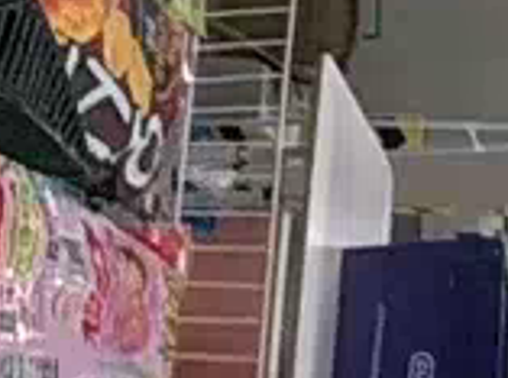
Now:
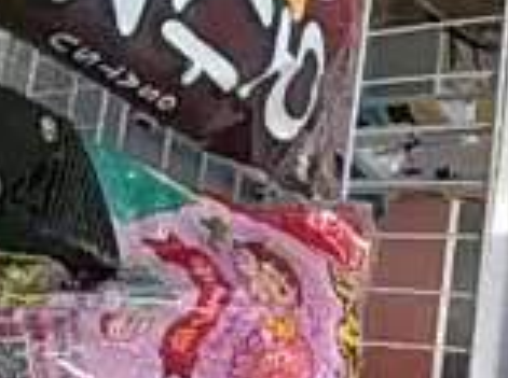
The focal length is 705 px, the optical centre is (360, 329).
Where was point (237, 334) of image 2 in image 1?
[117, 307]
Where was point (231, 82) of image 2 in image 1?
[105, 154]
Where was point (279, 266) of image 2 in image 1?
[138, 264]
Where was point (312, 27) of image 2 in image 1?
[154, 117]
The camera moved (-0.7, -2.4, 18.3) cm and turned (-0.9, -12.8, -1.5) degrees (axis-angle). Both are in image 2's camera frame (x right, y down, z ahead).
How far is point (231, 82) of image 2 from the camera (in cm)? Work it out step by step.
Match in image 1: (105, 154)
Lens distortion: small
Without the rotation = (105, 154) rotated by (0.9, 12.8, 1.5) degrees = (276, 147)
Shift in y = 147 - 82 = 65 px
Pixels from centre = 147 - 329 = -182 px
Depth = (focal length × move down - pixels from centre × move ahead) / shift = (705 × (-2.4) - (-182) × 18.3) / 65 = (-1692 - (-3330.6)) / 65 = 1638.6 / 65 = 25.2 cm
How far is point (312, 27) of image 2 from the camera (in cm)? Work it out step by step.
Match in image 1: (154, 117)
Lens distortion: small
Without the rotation = (154, 117) rotated by (0.9, 12.8, 1.5) degrees = (322, 110)
Shift in y = 110 - 27 = 83 px
Pixels from centre = 110 - 329 = -219 px
Depth = (focal length × move down - pixels from centre × move ahead) / shift = (705 × (-2.4) - (-219) × 18.3) / 83 = (-1692 - (-4007.7)) / 83 = 2315.7 / 83 = 27.9 cm
